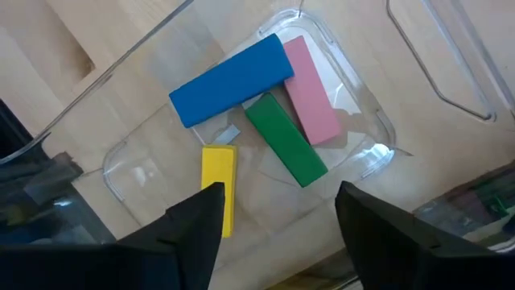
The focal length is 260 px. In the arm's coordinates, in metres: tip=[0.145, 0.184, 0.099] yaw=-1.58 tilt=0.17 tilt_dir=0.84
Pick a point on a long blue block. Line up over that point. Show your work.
Long blue block: pixel (256, 69)
Spot straight below the gripper: (288, 142)
Gap right in the image ≈ -0.023 m
Gap up in the image ≈ 0.053 m
Image right, in the arm's axes = (cos(yaw), sin(yaw)) = (cos(-1.58), sin(-1.58)) = (-0.009, -1.000)
Image up, in the arm's axes = (-sin(yaw), cos(yaw)) = (1.000, -0.009)
Move = gap right · image right + gap up · image up = -0.023 · (-0.009, -1.000) + 0.053 · (1.000, -0.009) = (0.053, 0.023) m
Target = tip + move = (0.145, 0.184) + (0.053, 0.023) = (0.198, 0.207) m
Length of the move = √(0.053² + 0.023²) = 0.058 m
Already lined up (within 0.02 m)? 0.058 ≥ 0.02, so no
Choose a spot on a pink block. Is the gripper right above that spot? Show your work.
Pink block: pixel (304, 87)
Spot straight below the gripper: (288, 142)
Gap right in the image ≈ 0.010 m
Gap up in the image ≈ 0.041 m
Image right, in the arm's axes = (cos(yaw), sin(yaw)) = (cos(-1.58), sin(-1.58)) = (-0.009, -1.000)
Image up, in the arm's axes = (-sin(yaw), cos(yaw)) = (1.000, -0.009)
Move = gap right · image right + gap up · image up = 0.010 · (-0.009, -1.000) + 0.041 · (1.000, -0.009) = (0.041, -0.010) m
Target = tip + move = (0.145, 0.184) + (0.041, -0.010) = (0.186, 0.174) m
Length of the move = √(0.041² + (-0.010)²) = 0.042 m
Lined up (within 0.02 m)? 0.042 ≥ 0.02, so no
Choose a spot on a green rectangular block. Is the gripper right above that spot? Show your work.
Green rectangular block: pixel (269, 118)
Spot straight below the gripper: (288, 142)
Gap right in the image ≈ -0.015 m
Gap up in the image ≈ 0.019 m
Image right, in the arm's axes = (cos(yaw), sin(yaw)) = (cos(-1.58), sin(-1.58)) = (-0.009, -1.000)
Image up, in the arm's axes = (-sin(yaw), cos(yaw)) = (1.000, -0.009)
Move = gap right · image right + gap up · image up = -0.015 · (-0.009, -1.000) + 0.019 · (1.000, -0.009) = (0.019, 0.015) m
Target = tip + move = (0.145, 0.184) + (0.019, 0.015) = (0.164, 0.199) m
Length of the move = √(0.019² + 0.015²) = 0.024 m
Lined up (within 0.02 m)? 0.024 ≥ 0.02, so no
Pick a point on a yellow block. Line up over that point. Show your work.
Yellow block: pixel (219, 154)
Spot straight below the gripper: (288, 142)
Gap right in the image ≈ -0.053 m
Gap up in the image ≈ -0.009 m
Image right, in the arm's axes = (cos(yaw), sin(yaw)) = (cos(-1.58), sin(-1.58)) = (-0.009, -1.000)
Image up, in the arm's axes = (-sin(yaw), cos(yaw)) = (1.000, -0.009)
Move = gap right · image right + gap up · image up = -0.053 · (-0.009, -1.000) + (-0.009) · (1.000, -0.009) = (-0.009, 0.053) m
Target = tip + move = (0.145, 0.184) + (-0.009, 0.053) = (0.136, 0.237) m
Length of the move = √((-0.009)² + 0.053²) = 0.054 m
Already lined up (within 0.02 m)? 0.054 ≥ 0.02, so no
